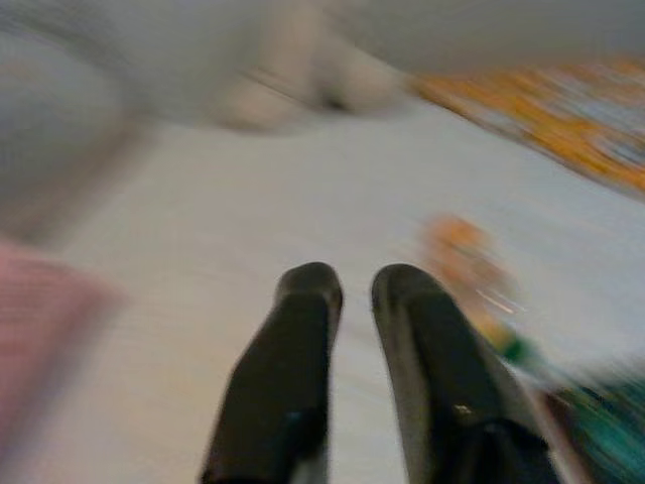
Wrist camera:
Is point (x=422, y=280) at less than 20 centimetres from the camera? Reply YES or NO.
YES.
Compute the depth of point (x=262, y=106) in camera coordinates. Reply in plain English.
The camera is 97.2 centimetres from point (x=262, y=106).
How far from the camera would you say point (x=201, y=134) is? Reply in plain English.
Estimated at 94.0 centimetres.
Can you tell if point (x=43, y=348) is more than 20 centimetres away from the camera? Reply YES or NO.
YES.
